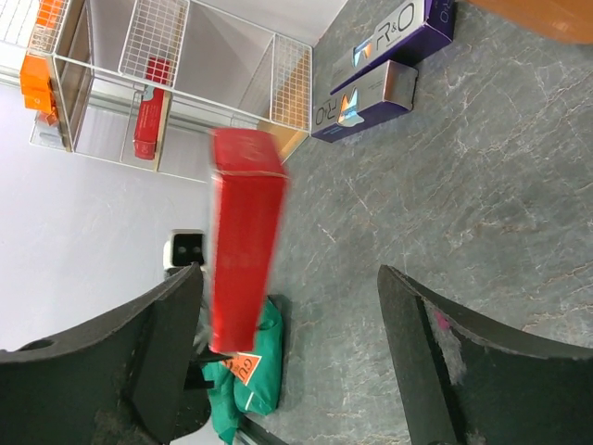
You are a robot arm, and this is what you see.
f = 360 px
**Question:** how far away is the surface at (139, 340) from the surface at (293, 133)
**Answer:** 645 mm

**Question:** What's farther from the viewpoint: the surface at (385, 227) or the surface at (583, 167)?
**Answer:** The surface at (385, 227)

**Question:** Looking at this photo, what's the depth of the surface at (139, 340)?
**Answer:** 88 mm

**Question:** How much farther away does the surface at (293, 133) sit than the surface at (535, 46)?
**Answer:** 414 mm

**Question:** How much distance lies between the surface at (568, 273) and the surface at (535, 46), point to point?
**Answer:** 181 mm

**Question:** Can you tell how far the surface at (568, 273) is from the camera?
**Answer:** 239 mm

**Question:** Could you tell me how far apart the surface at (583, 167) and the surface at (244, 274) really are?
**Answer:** 239 mm

